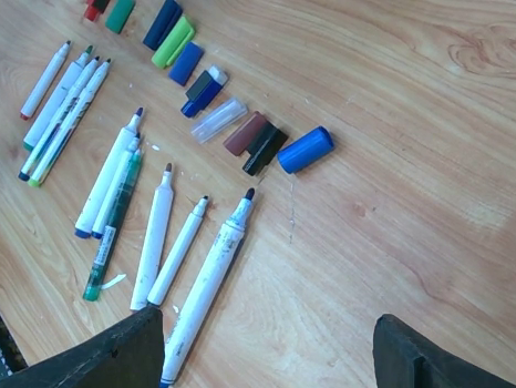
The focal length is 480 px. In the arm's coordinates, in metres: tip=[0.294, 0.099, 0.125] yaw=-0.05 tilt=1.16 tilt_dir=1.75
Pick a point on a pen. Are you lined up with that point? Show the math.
Pen: at (130, 166)
Where the gripper would land, going straight down: (379, 340)
Gap right in the image ~ -0.186 m
Gap up in the image ~ 0.135 m
Image right, in the arm's axes = (cos(yaw), sin(yaw)) = (cos(-0.05), sin(-0.05)) = (0.999, -0.050)
Image up, in the arm's axes = (-sin(yaw), cos(yaw)) = (0.050, 0.999)
Move = gap right * image right + gap up * image up = -0.186 * (0.999, -0.050) + 0.135 * (0.050, 0.999) = (-0.179, 0.144) m
Goal = tip + move = (0.294, 0.099) + (-0.179, 0.144) = (0.115, 0.243) m
Length of the move = sqrt((-0.179)**2 + 0.144**2) = 0.230 m
Lined up (within 0.02 m)? 0.230 >= 0.02, so no
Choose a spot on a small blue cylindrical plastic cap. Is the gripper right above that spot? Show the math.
Small blue cylindrical plastic cap: at (312, 146)
Where the gripper would land, going straight down: (379, 340)
Gap right in the image ~ -0.028 m
Gap up in the image ~ 0.109 m
Image right, in the arm's axes = (cos(yaw), sin(yaw)) = (cos(-0.05), sin(-0.05)) = (0.999, -0.050)
Image up, in the arm's axes = (-sin(yaw), cos(yaw)) = (0.050, 0.999)
Move = gap right * image right + gap up * image up = -0.028 * (0.999, -0.050) + 0.109 * (0.050, 0.999) = (-0.023, 0.110) m
Goal = tip + move = (0.294, 0.099) + (-0.023, 0.110) = (0.271, 0.209) m
Length of the move = sqrt((-0.023)**2 + 0.110**2) = 0.112 m
Lined up (within 0.02 m)? 0.112 >= 0.02, so no
